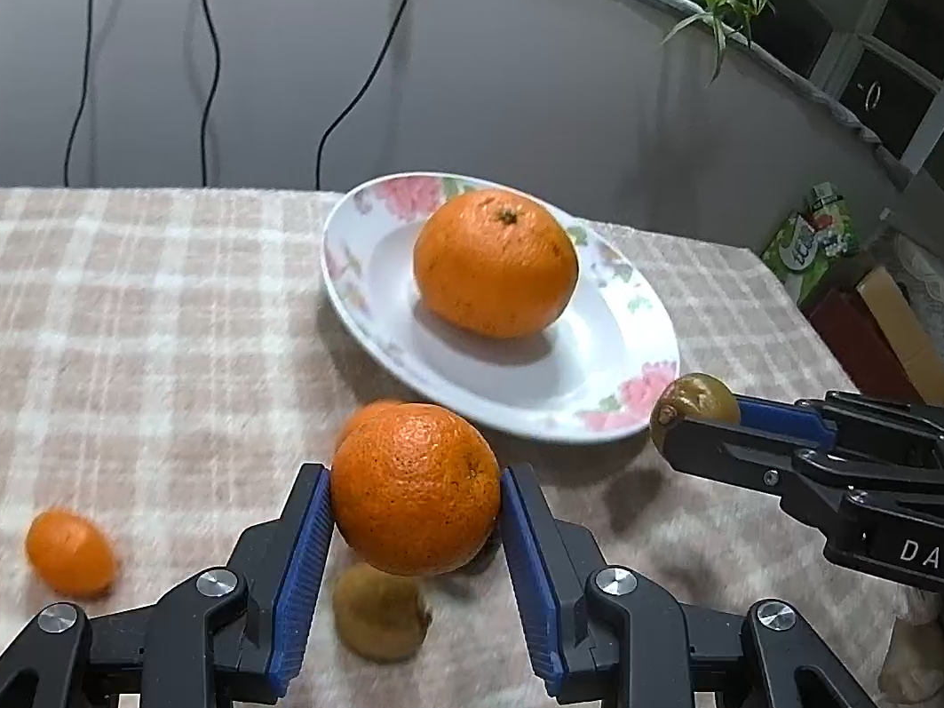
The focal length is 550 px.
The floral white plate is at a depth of 245 millimeters.
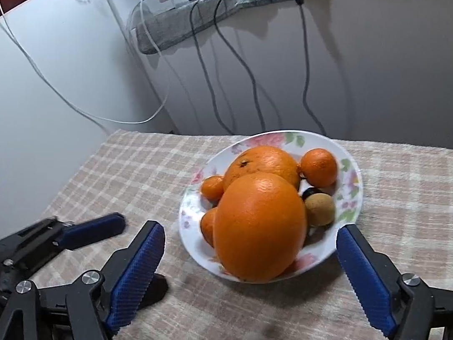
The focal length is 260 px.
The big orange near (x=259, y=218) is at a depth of 151 millimeters.
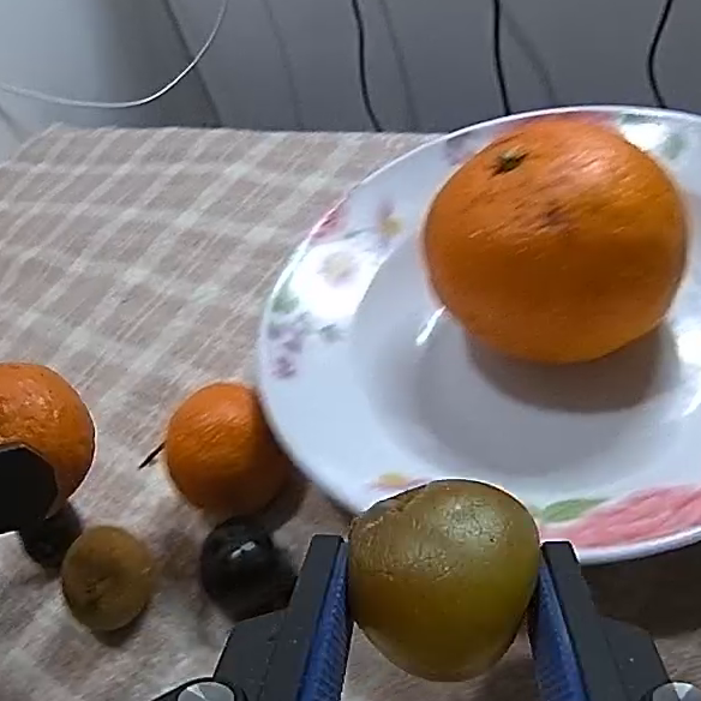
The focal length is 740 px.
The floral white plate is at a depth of 183 millimeters.
